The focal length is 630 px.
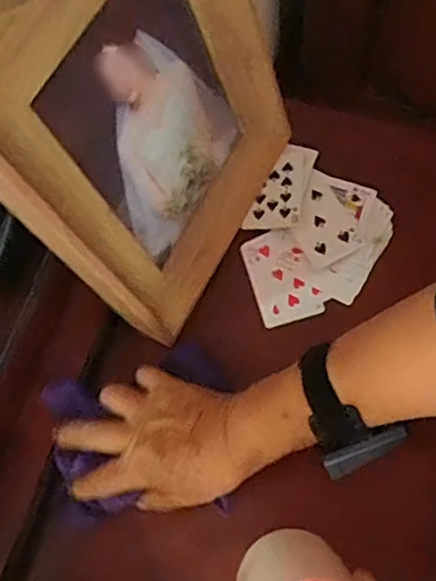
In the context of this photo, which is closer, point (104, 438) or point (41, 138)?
point (41, 138)

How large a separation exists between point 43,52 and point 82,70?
0.141ft

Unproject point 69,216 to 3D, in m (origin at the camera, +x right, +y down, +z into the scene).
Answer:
(-0.096, -0.048, 0.431)

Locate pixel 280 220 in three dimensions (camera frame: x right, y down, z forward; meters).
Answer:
(0.060, -0.066, 0.596)

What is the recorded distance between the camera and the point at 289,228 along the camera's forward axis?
59.4cm

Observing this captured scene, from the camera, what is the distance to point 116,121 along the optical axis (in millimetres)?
456

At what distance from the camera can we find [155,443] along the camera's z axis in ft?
1.562

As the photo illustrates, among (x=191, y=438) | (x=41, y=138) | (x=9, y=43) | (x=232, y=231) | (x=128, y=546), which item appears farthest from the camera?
(x=232, y=231)

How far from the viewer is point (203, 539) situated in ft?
1.784

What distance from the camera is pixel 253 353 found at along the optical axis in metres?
0.569

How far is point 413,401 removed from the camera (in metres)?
0.395

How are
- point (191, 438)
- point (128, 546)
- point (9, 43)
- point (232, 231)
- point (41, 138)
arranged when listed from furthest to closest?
point (232, 231), point (128, 546), point (191, 438), point (41, 138), point (9, 43)

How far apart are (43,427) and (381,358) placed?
0.977 feet

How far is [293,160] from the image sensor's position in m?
0.626

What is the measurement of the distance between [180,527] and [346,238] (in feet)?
0.988

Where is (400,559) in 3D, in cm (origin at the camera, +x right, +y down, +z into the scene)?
(15.9, 23.4, 52.6)

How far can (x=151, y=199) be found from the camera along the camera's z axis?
1.685ft

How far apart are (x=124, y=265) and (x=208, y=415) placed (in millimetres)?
133

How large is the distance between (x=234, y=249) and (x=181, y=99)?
151 millimetres

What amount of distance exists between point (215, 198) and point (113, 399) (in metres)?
0.203

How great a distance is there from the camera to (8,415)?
53.3cm

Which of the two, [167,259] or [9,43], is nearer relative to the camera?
[9,43]

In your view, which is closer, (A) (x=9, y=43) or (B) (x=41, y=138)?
(A) (x=9, y=43)
